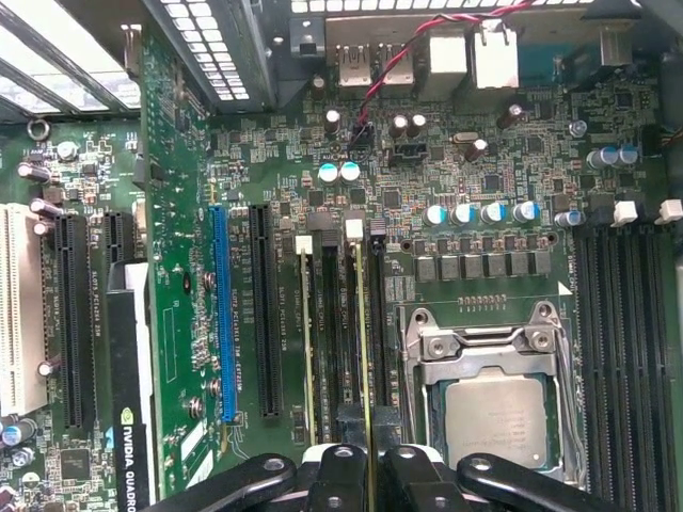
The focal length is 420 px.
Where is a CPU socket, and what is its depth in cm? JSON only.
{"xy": [497, 415], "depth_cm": 18.1}
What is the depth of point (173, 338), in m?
0.126
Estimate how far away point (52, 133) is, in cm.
18.5
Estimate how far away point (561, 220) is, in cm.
18.7
